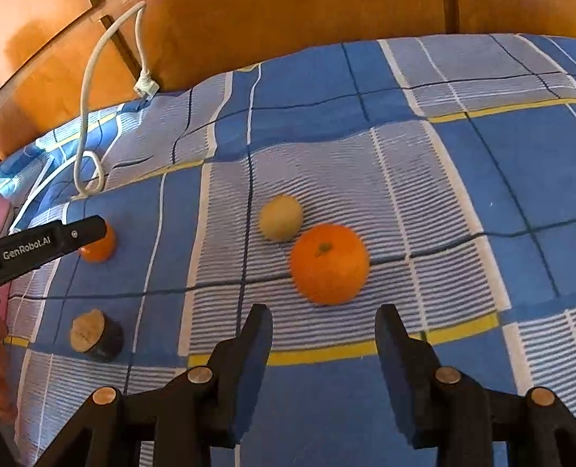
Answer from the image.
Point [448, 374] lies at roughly 6.9 centimetres from the camera.
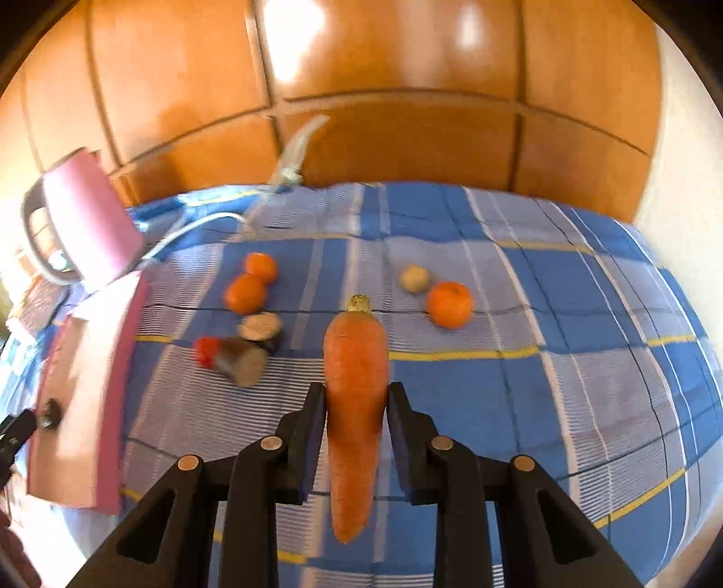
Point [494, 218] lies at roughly 33.6 centimetres from the camera.
